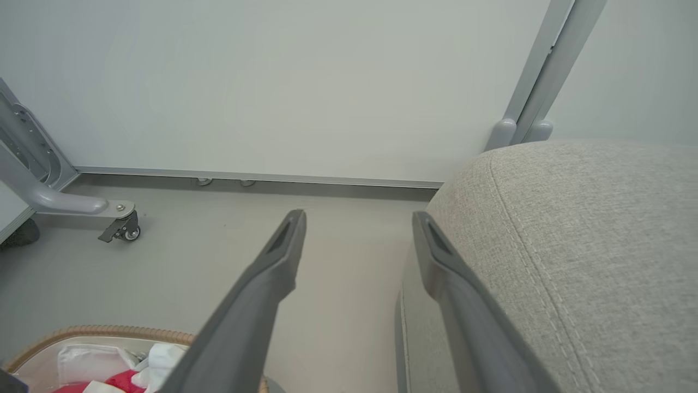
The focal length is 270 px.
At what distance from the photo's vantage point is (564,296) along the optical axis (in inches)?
5.54

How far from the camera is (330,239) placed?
563mm

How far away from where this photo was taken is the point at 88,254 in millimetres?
524

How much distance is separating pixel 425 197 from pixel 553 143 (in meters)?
0.423

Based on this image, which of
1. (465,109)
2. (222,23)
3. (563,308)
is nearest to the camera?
(563,308)

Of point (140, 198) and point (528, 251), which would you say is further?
point (140, 198)

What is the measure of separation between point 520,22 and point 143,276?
77.3 centimetres

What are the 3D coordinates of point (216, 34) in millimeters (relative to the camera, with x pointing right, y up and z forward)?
(-208, 253, 408)

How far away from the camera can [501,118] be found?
48.7 cm

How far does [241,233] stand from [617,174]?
22.90 inches

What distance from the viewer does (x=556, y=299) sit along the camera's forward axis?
0.465ft

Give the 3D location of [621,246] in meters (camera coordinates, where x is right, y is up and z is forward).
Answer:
(0.154, -0.029, 0.146)

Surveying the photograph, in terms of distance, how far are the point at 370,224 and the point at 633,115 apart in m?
0.533

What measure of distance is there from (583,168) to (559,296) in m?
0.113

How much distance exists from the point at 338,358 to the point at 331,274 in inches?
5.60

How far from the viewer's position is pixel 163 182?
0.681 metres

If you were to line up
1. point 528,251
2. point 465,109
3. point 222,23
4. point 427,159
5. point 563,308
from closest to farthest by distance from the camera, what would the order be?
point 563,308
point 528,251
point 222,23
point 465,109
point 427,159

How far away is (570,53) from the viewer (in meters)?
0.407

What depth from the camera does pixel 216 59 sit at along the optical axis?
0.434 m

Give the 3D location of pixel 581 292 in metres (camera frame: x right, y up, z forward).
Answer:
(0.123, -0.051, 0.138)

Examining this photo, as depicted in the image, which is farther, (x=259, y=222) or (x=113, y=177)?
(x=113, y=177)

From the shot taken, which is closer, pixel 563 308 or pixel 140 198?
pixel 563 308

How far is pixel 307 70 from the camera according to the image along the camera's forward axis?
1.448 feet
